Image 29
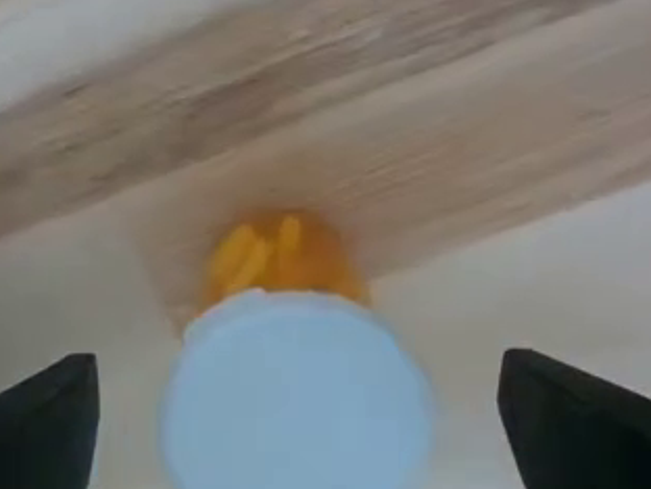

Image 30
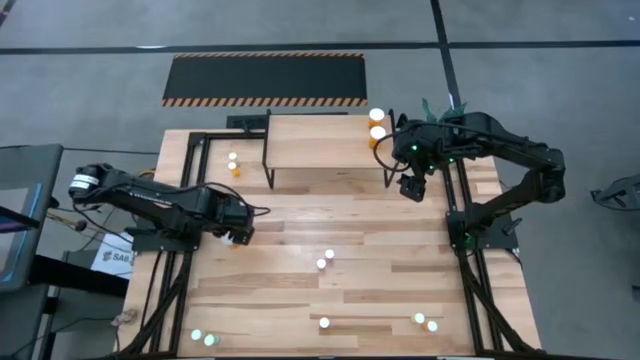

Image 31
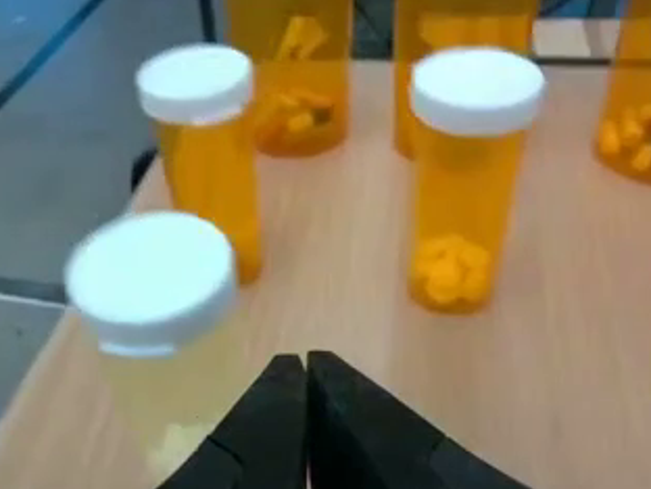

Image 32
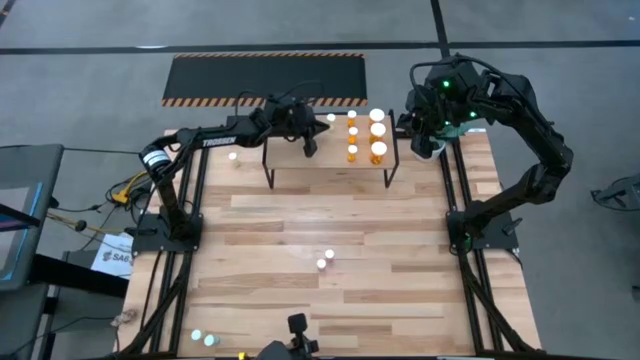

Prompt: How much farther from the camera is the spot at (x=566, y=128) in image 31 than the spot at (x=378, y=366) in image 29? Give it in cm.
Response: 14.5

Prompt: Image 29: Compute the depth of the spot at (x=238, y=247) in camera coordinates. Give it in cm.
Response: 15.4

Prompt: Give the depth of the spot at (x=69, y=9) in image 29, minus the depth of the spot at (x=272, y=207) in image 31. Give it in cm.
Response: -7.6

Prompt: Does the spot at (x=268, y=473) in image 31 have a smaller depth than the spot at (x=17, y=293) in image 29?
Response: Yes

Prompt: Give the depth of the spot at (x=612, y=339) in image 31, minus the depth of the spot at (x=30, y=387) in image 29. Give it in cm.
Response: 8.8

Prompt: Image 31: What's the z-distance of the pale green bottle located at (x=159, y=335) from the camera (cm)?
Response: 10.1

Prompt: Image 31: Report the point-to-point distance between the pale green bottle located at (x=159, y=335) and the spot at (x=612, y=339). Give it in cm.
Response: 11.9

